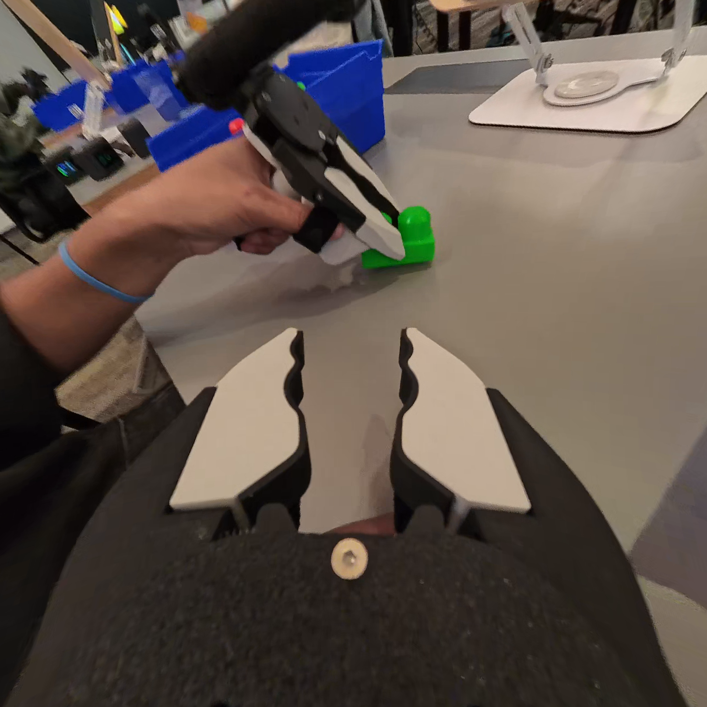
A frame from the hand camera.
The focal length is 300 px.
Depth ordering question: the spot at (x=235, y=376) in front of the spot at (x=228, y=357) relative to the camera? (yes/no)
Answer: yes
What depth does the camera see the spot at (x=256, y=312) at? (Unit: cm) Just the number.
Answer: 30.3
From where this photo was taken, how far away is the spot at (x=344, y=475)? (Unit: cm) Just the number.
Answer: 18.6
